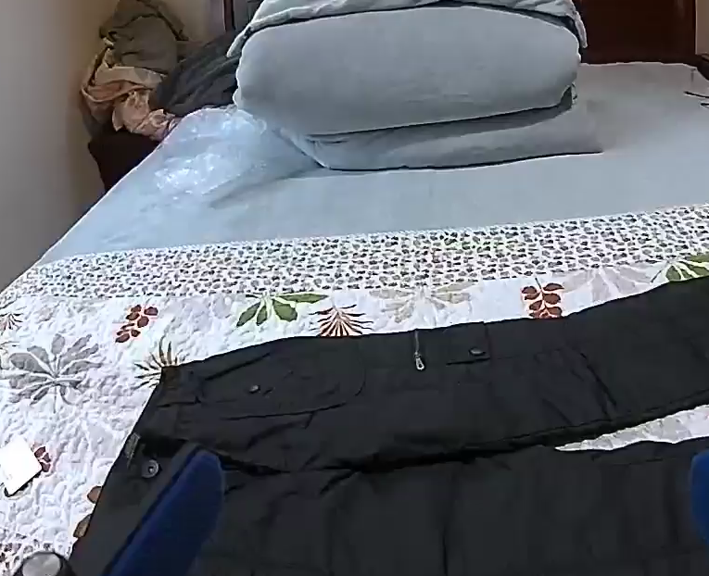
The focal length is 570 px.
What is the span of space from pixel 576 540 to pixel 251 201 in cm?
95.4

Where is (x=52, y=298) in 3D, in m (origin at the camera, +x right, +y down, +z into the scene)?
(-0.557, 0.017, 0.935)

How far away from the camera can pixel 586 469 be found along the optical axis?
46.2 cm

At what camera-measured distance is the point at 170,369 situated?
0.710 meters

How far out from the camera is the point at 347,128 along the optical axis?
117.9 cm

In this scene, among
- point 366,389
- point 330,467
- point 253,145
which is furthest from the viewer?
point 253,145

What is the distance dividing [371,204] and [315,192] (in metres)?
0.149

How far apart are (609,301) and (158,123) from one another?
1.738 metres

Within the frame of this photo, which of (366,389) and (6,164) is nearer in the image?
(366,389)

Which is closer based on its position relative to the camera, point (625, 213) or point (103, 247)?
point (625, 213)

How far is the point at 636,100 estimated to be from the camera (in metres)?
1.392

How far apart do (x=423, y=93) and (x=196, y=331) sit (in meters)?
0.645

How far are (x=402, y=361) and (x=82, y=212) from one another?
6.024ft

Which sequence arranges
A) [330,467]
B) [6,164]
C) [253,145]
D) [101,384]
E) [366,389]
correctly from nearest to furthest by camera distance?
[330,467] → [366,389] → [101,384] → [253,145] → [6,164]

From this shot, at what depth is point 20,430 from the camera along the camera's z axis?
63.8 cm

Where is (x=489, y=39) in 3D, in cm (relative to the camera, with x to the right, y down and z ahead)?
(26.1, -51.2, 106.0)

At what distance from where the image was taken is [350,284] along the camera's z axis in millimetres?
862

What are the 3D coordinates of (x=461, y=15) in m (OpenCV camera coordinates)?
(0.204, -0.574, 1.080)

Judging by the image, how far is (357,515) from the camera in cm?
46.8

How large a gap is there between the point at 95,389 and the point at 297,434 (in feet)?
1.069

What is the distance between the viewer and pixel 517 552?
41.1cm

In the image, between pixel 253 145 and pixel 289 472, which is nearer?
pixel 289 472

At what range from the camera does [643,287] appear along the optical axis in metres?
0.703
